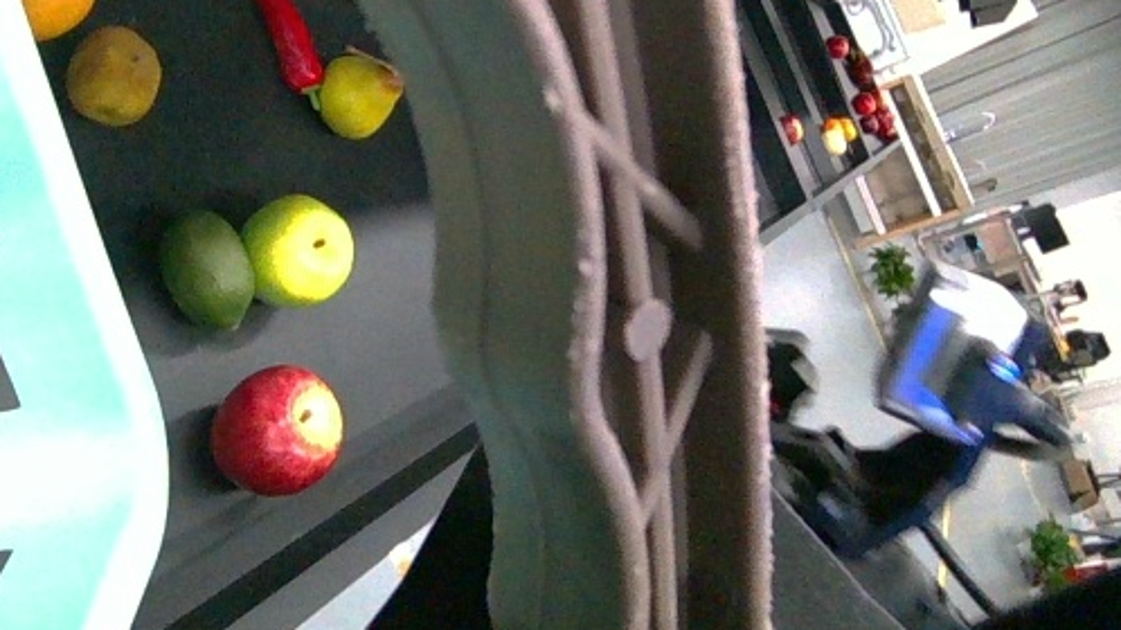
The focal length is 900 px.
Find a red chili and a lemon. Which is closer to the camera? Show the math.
Red chili: pixel (300, 68), depth ~ 73.3 cm
Lemon: pixel (115, 73), depth ~ 55.4 cm
Depths: 55.4 < 73.3
Closer: lemon
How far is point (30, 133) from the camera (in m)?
0.206
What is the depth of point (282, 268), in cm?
60.4
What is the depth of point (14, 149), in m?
0.207
